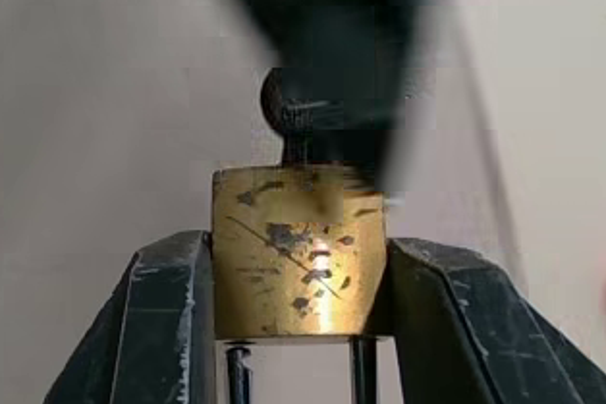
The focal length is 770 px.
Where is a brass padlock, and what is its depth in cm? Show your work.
Location: (298, 252)
Edge pixels: (297, 164), (301, 338)
Size in the image = √((301 - 297)² + (338 - 164)²) = 174 px
Actual size ≈ 2.4 cm
Distance from the camera = focal length · actual size / size in the image = 770 · 2.4 / 174 = 10.6 cm
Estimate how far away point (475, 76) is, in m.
0.329
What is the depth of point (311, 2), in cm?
10.3
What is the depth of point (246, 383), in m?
0.111
